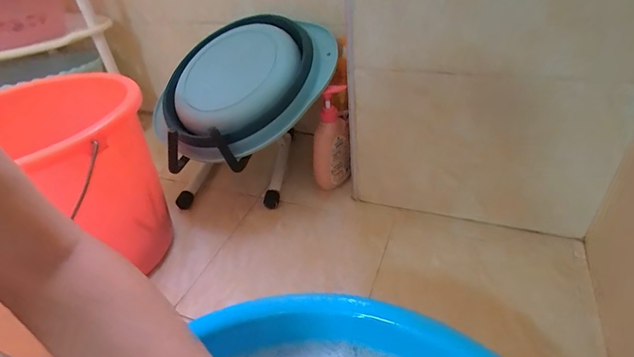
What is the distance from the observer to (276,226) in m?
0.742

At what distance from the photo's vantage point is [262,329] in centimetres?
40.0

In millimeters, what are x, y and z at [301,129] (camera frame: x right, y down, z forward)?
(-42, -133, 1005)

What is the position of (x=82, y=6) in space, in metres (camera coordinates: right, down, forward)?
(-0.551, -0.404, 0.869)

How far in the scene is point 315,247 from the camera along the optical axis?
69.7 cm

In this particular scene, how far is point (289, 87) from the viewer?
716 millimetres

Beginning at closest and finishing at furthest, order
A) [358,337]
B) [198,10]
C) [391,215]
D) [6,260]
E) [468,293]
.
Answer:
[6,260]
[358,337]
[468,293]
[391,215]
[198,10]

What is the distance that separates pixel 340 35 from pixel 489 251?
49.8 centimetres

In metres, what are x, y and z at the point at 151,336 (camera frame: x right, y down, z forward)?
(-0.118, 0.113, 0.265)

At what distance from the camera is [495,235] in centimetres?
66.6

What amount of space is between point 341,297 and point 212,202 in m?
0.493

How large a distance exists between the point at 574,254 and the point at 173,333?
0.639 metres

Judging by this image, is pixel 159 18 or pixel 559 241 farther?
pixel 159 18

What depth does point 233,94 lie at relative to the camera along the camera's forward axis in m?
0.751

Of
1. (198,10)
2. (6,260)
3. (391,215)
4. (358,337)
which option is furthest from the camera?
(198,10)

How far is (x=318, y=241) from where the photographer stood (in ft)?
2.315

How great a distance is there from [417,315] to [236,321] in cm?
19.0

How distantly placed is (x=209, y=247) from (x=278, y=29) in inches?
18.35

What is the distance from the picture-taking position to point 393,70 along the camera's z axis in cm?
59.6

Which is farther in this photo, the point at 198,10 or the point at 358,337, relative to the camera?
the point at 198,10

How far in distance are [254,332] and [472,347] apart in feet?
0.721

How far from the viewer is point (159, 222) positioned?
66.7 cm
